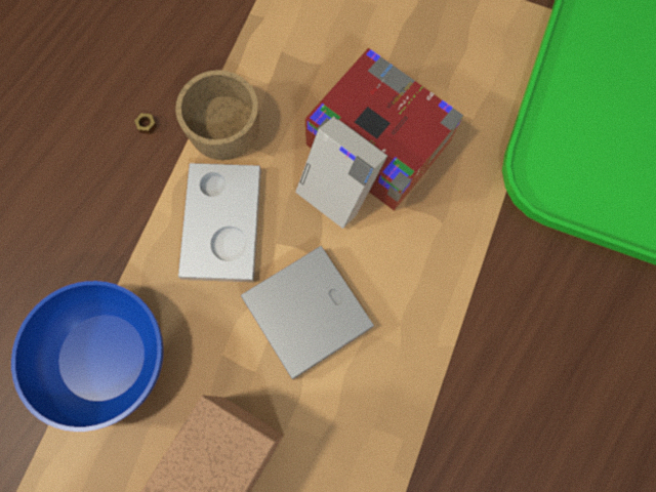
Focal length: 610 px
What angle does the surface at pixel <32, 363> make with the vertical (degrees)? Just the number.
30
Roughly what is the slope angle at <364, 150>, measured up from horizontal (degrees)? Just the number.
24
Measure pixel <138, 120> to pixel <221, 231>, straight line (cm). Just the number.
13.0
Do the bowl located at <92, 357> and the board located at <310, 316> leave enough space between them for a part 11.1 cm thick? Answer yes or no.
no
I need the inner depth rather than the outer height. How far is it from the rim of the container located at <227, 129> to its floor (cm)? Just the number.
3.5
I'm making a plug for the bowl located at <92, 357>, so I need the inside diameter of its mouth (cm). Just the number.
10.8
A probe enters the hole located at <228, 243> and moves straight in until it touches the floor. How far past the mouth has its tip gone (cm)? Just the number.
0.7
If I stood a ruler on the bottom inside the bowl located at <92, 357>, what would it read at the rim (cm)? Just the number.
3.3
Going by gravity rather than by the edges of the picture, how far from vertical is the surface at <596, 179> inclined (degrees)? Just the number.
90
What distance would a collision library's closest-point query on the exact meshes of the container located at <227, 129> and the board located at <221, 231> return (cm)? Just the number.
0.7
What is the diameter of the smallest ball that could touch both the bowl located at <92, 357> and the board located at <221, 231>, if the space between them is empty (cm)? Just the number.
3.7
